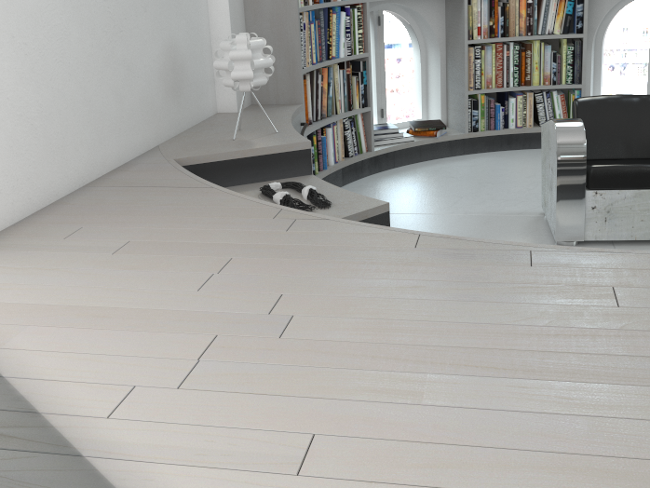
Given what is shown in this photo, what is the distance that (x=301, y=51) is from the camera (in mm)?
5050

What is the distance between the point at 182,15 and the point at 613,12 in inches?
152

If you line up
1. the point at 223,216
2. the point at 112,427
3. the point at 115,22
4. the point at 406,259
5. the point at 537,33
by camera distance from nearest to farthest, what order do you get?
the point at 112,427 < the point at 406,259 < the point at 223,216 < the point at 115,22 < the point at 537,33

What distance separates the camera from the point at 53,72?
3.21 m

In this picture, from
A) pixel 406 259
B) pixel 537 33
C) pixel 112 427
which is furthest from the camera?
pixel 537 33

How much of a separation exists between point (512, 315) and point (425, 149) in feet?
14.6

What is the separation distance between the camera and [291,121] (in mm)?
4741

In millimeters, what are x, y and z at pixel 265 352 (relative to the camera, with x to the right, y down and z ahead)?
(-136, 249, 1923)

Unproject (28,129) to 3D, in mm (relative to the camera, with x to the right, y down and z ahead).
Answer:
(-1108, -426, 3065)

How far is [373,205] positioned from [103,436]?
2.13m

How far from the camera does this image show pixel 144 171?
3.65 m

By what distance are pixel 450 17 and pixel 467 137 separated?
96 centimetres

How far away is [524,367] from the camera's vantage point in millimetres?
1791

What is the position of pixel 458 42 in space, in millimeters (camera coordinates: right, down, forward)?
(1045, -1575, 6366)

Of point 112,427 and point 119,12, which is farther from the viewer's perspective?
point 119,12

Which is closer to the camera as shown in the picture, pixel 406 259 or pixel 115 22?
pixel 406 259

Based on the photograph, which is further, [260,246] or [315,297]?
[260,246]

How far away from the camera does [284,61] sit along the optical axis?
508cm

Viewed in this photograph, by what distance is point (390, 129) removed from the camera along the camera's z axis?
249 inches

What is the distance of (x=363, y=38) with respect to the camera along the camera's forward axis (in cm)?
580

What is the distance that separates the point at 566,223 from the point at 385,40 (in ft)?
74.0

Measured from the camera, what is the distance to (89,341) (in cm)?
203

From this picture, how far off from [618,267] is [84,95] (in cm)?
227
